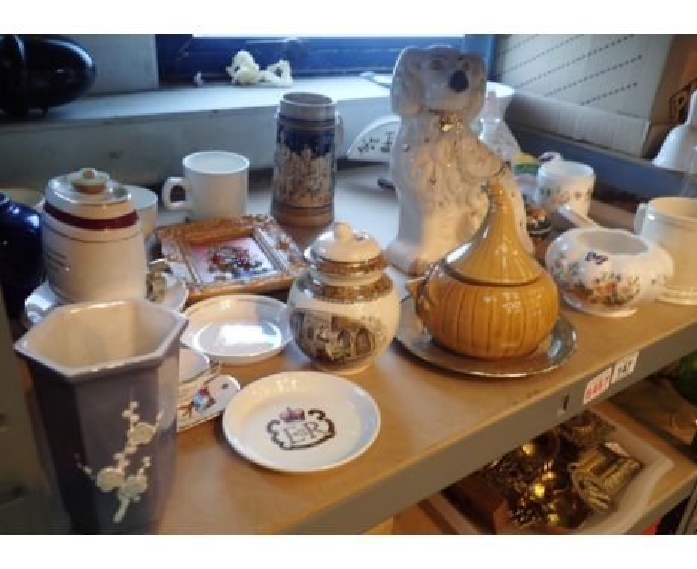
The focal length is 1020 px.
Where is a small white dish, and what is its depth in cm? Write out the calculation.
Position in the image: (52, 301)
Edge pixels: (24, 307), (188, 291)
Apparent size = √((188 − 24)² + (307 − 291)²) = 165 px
True size ≈ 14.4 cm
Distance from the camera = focal length × true size ÷ apparent size = 1020 × 14.4 ÷ 165 = 89.0 cm
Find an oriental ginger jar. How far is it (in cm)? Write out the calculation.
Position in the image: (344, 301)
Edge pixels: (341, 373), (346, 224)
Apparent size = √((346 − 341)² + (373 − 224)²) = 149 px
True size ≈ 12.6 cm
Distance from the camera = focal length × true size ÷ apparent size = 1020 × 12.6 ÷ 149 = 86.3 cm
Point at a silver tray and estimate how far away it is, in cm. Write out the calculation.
Position in the image: (486, 367)
Edge pixels: (396, 338), (569, 356)
Apparent size = √((569 − 396)² + (356 − 338)²) = 174 px
True size ≈ 15.8 cm
Distance from the camera = focal length × true size ÷ apparent size = 1020 × 15.8 ÷ 174 = 92.6 cm
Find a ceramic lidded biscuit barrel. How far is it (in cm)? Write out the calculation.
Position in the image: (489, 292)
Edge pixels: (477, 356), (499, 182)
Apparent size = √((499 − 477)² + (356 − 182)²) = 175 px
True size ≈ 15.4 cm
Distance from the camera = focal length × true size ÷ apparent size = 1020 × 15.4 ÷ 175 = 89.8 cm
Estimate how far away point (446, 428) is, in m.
0.837
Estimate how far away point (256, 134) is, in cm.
130.5
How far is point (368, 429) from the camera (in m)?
0.828
